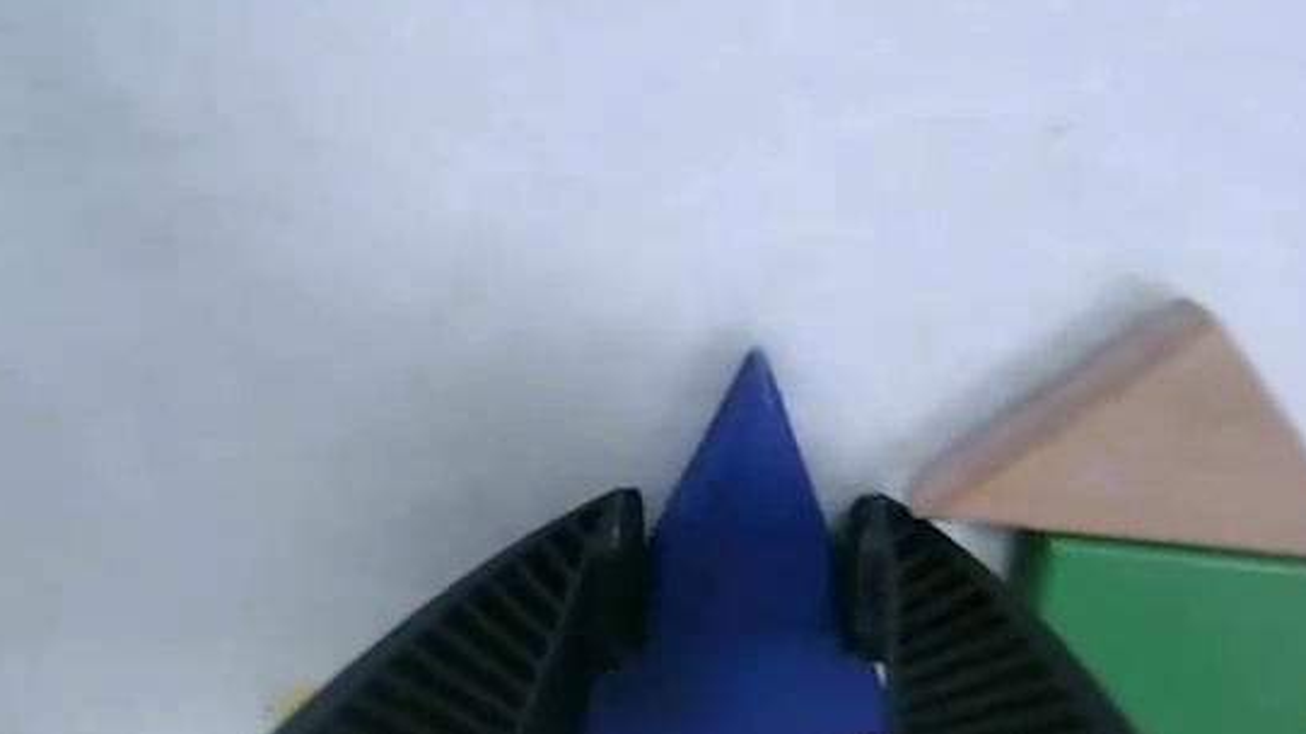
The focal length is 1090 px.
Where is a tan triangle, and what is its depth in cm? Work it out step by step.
Pixel: (1155, 423)
Opposite edges: (1141, 540), (1164, 305)
Size in the image = √((1164 - 1141)² + (540 - 305)²) = 236 px
Actual size ≈ 2.3 cm
Depth = focal length · actual size / size in the image = 1090 · 2.3 / 236 = 10.6 cm
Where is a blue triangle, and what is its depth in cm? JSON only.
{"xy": [739, 631], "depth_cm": 11.8}
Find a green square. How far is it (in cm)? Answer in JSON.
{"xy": [1188, 655], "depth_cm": 11.1}
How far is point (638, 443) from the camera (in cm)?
11.2
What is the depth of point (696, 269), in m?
0.105
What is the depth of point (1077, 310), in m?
0.105
